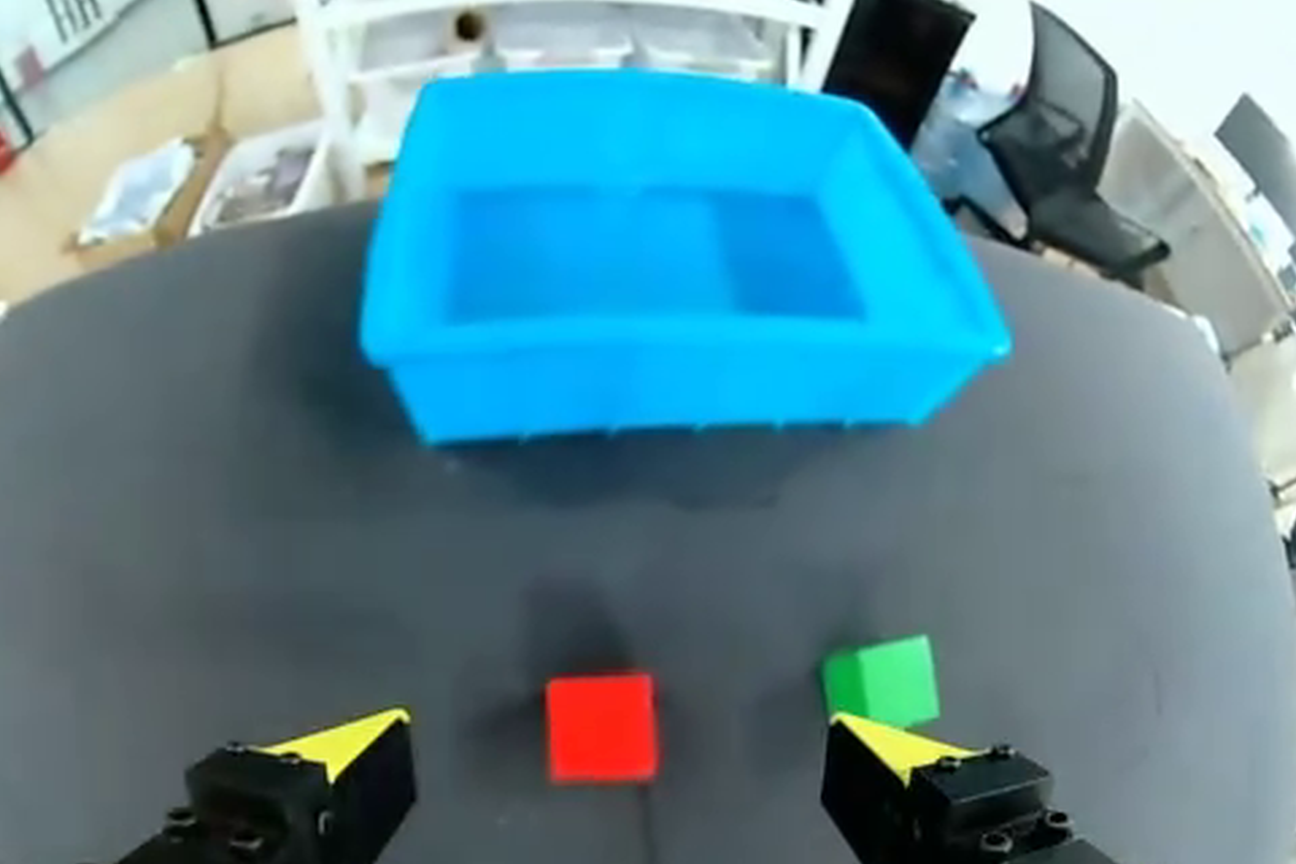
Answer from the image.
Reading the image from right to left, which do you come to first, the red cube at 600,727 or the green cube at 884,681?
The green cube.
If the red cube at 600,727 drifted to the right in the image and the green cube at 884,681 didn't move, would the two get closer horizontally?
Yes.
